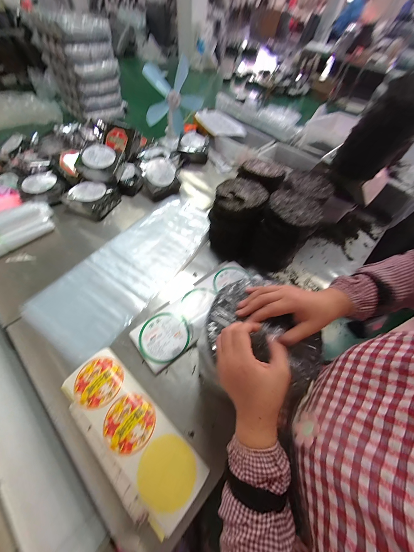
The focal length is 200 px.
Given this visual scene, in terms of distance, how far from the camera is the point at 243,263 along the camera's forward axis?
0.926 metres

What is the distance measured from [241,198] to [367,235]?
79.7cm

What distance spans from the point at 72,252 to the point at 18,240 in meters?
0.238

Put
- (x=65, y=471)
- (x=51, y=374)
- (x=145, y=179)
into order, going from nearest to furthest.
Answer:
(x=65, y=471)
(x=51, y=374)
(x=145, y=179)

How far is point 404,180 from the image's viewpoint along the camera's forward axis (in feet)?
3.663

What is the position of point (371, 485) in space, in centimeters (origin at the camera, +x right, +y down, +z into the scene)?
(13.8, 17.6, 16.8)

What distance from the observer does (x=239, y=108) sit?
4.557 ft

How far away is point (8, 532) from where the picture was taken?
30.9 cm

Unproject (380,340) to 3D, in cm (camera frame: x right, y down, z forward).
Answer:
(23.0, 8.5, 26.4)

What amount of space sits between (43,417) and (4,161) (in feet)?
5.103

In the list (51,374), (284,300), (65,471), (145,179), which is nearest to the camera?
(284,300)

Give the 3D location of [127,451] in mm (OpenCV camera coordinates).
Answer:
(-203, 449, 511)

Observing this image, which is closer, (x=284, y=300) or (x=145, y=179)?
(x=284, y=300)

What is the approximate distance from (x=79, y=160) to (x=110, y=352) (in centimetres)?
93.0

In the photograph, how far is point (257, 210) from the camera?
73.1 centimetres

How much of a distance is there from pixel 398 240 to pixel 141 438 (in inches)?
67.19

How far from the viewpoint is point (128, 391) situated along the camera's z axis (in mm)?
593

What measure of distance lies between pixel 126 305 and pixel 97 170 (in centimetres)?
73.2

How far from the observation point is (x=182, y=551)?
72.9 centimetres

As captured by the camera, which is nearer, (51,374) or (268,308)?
(268,308)

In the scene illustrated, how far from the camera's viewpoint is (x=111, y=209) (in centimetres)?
102.8

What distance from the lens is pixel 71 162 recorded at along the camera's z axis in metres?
1.056

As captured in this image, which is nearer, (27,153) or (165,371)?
(165,371)
